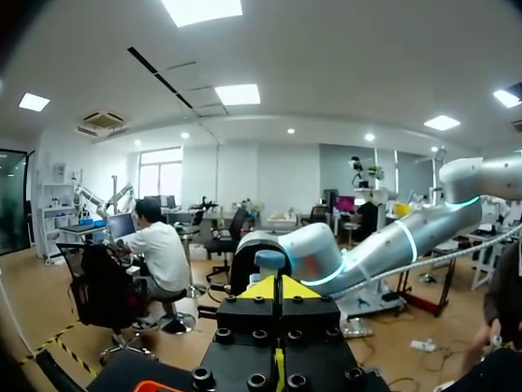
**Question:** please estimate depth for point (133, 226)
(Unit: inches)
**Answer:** Looks like 70.2 in.

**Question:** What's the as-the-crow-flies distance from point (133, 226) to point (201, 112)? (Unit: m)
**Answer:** 2.335 m or so.

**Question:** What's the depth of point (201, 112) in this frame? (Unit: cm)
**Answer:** Around 324.4 cm.

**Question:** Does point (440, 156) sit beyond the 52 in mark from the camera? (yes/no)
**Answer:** yes

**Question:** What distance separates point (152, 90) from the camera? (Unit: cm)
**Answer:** Approximately 222.2 cm.

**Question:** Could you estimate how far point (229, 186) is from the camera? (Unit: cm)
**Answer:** 502.0 cm or so.

